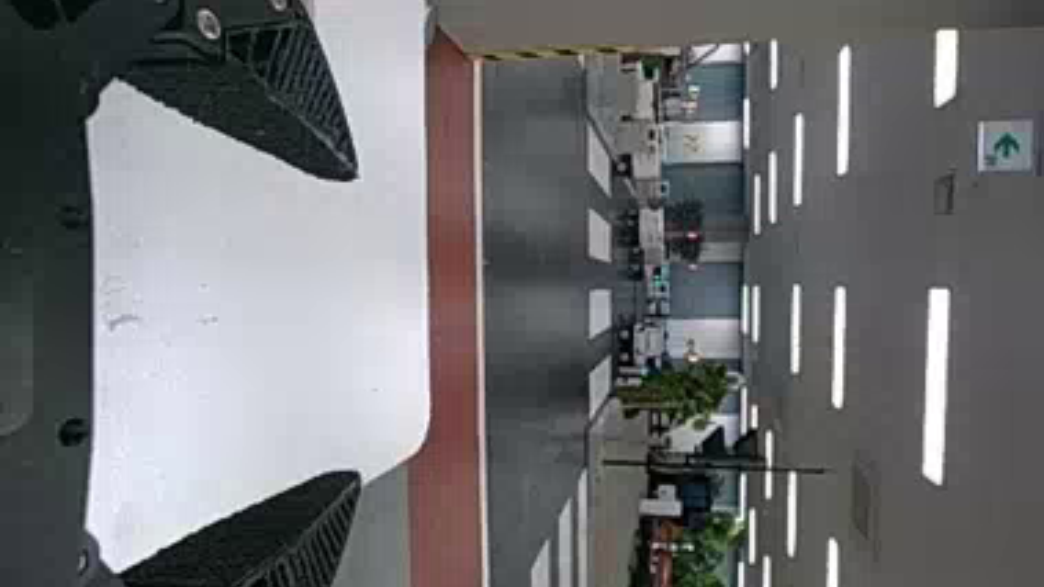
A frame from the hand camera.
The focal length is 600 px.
How far is the white overhead sign at 1004,136 from where the picture was taken (m)? Just the number.
Answer:
2.72
Could a parallel gripper set to 0.37 meters close around the white overhead sign at 1004,136?
Answer:
Yes.
